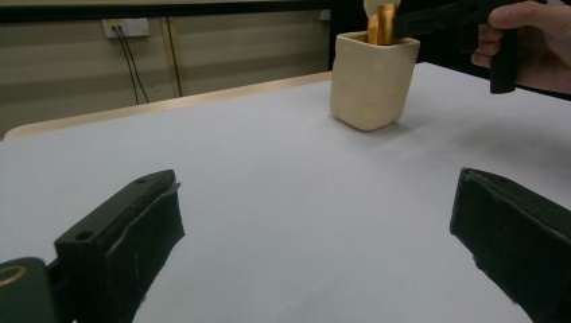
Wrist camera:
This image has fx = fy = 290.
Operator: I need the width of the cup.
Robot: 9.9 centimeters
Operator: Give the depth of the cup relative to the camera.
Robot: 34.2 centimeters
